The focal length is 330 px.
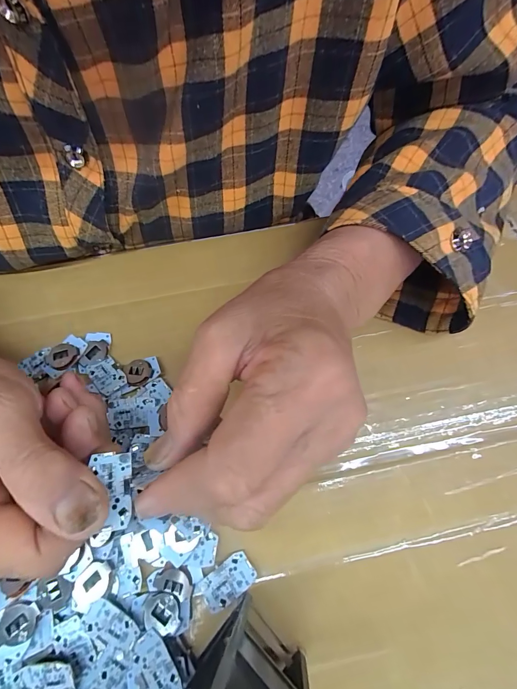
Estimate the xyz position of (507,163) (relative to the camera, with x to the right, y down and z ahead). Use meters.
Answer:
(0.164, -0.119, 0.222)

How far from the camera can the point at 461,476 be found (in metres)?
0.21

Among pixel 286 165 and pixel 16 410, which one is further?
pixel 286 165

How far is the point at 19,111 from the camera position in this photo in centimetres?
16.2

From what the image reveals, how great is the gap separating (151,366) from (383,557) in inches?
7.07

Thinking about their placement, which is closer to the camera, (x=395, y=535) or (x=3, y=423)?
(x=3, y=423)

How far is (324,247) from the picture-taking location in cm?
17.3

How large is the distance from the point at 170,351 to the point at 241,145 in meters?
0.14

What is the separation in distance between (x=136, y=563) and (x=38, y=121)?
241 millimetres

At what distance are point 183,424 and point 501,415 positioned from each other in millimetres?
202

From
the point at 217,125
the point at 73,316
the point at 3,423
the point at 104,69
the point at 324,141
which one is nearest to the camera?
the point at 3,423

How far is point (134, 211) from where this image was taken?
218mm

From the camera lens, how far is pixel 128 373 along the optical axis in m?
0.22

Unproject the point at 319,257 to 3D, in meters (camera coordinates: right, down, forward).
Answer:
(0.031, -0.044, 0.169)

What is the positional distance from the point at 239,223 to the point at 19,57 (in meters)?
0.15

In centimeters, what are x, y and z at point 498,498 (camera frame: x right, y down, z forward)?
(14.1, 9.0, 20.3)

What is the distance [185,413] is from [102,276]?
0.544 feet

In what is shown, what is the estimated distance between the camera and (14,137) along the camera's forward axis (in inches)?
6.99

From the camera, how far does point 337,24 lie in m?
0.16

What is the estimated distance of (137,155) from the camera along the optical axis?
20.2 cm

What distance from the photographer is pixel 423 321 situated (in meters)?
0.24

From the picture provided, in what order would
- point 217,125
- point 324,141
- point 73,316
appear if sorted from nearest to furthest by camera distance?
point 217,125, point 324,141, point 73,316

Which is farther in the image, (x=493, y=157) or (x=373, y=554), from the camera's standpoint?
(x=493, y=157)
